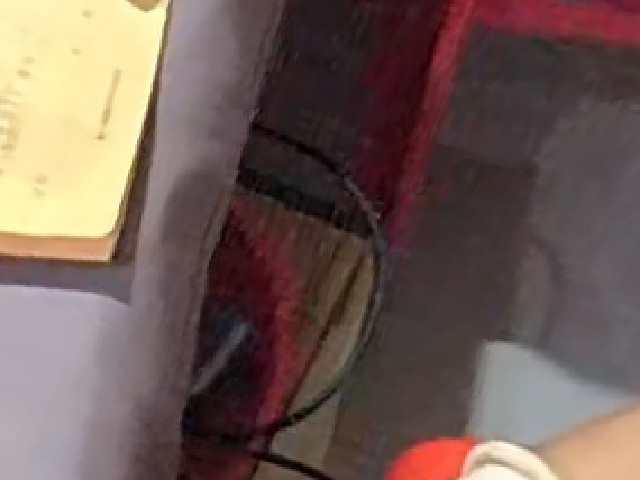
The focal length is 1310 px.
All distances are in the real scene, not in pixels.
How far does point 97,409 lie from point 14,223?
7.0 centimetres

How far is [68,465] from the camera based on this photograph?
16.63 inches

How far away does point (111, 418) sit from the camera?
0.436m

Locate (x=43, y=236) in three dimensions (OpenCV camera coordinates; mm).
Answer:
(-94, -1, 441)

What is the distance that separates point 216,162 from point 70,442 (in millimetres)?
134

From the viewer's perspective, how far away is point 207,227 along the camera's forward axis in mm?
499

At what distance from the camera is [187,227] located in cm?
48.8

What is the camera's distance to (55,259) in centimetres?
44.0

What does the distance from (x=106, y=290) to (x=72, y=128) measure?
65mm

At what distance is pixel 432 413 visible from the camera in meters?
1.296

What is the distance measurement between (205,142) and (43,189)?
0.078 meters

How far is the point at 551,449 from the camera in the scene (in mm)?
380

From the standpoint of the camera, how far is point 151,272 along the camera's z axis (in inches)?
18.19

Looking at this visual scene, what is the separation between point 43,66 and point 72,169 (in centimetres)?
5.2

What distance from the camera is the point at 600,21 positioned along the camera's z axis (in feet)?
2.915

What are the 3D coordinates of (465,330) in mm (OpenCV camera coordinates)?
(134, 84, 1236)

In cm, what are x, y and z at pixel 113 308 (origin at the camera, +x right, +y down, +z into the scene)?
(-7.1, 2.4, 44.8)

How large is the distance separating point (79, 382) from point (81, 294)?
30 mm
